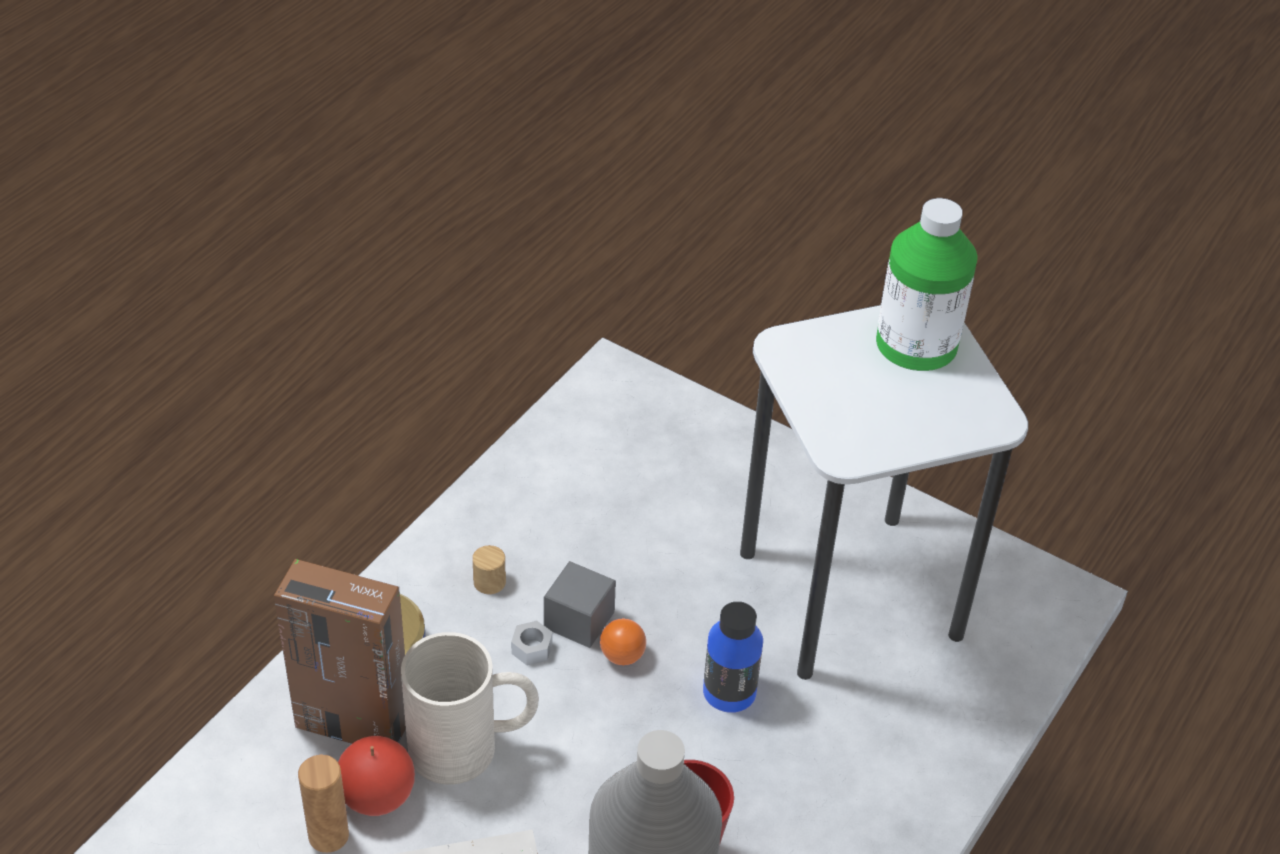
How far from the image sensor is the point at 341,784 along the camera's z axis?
4.692ft

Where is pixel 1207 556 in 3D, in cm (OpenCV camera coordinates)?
(77.9, 17.8, 256.5)

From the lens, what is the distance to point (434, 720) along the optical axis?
1460mm

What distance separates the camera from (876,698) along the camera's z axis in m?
1.60

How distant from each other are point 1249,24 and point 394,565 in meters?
2.44

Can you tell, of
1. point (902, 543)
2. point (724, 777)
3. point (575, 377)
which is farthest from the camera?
point (575, 377)

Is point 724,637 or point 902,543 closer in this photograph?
point 724,637

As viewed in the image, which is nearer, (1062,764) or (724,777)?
(724,777)

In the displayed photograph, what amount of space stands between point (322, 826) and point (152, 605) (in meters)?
1.07

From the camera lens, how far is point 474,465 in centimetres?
177.2

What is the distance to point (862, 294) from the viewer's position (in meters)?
2.92

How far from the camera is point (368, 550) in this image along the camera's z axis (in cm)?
251.7

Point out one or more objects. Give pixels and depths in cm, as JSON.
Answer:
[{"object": "ball", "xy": [623, 641], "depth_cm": 158.6}, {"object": "nut", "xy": [531, 651], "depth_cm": 159.9}]

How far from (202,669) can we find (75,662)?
161mm

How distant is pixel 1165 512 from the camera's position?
2.62m

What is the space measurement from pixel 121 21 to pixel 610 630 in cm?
219.1

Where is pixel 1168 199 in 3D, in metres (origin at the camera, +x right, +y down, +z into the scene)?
(0.882, -0.380, 3.118)

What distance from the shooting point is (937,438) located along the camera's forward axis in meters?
1.45
